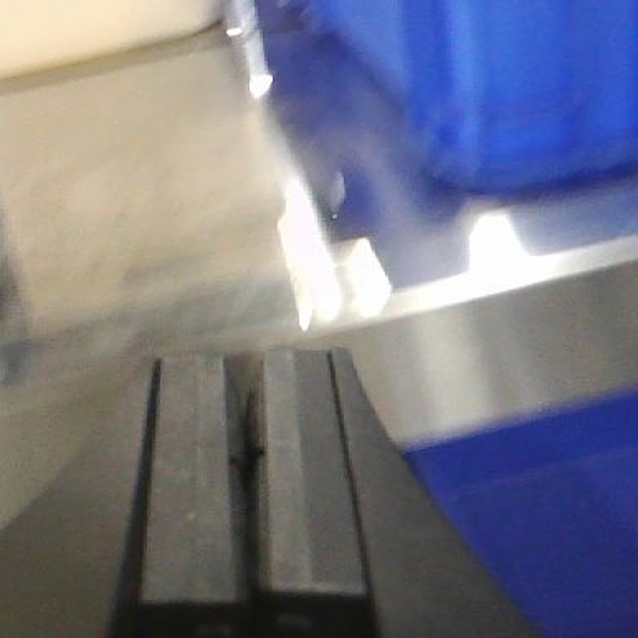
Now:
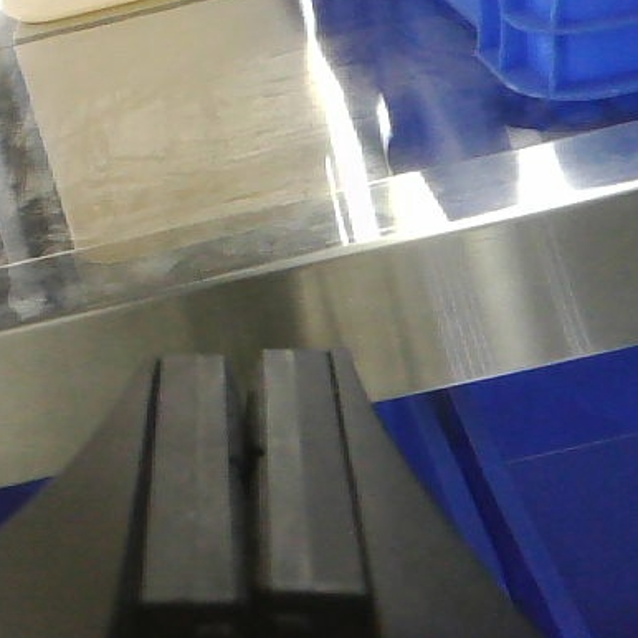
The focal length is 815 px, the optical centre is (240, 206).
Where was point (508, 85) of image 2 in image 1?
[437, 163]
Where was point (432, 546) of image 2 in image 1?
on the gripper
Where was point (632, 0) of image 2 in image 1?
[546, 93]
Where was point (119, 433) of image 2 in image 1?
on the gripper
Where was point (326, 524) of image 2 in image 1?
on the gripper
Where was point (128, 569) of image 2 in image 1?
on the gripper
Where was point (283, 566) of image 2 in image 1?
on the gripper
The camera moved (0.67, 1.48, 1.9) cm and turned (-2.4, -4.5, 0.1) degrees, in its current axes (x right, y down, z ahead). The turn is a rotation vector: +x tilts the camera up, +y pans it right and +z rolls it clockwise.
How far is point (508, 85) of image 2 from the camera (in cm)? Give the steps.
Same point in image 1: (437, 163)
Lens distortion: small
With the camera's turn undone = (437, 163) rotated by (2.4, 4.5, -0.1) degrees = (507, 127)
Disparity in y = 127 - 85 = 42 px
Pixels from centre = 127 - 206 = -79 px
Depth = (focal length * move down - pixels from centre * move ahead) / disparity = (815 * 1.48 - (-79) * 1.9) / 42 = (1206.2 - (-150.1)) / 42 = 1356.3 / 42 = 32.3 cm
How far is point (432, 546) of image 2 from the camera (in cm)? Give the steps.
Same point in image 1: it moves with the camera, so can't triangulate
Estimated depth ~ 7.6 cm
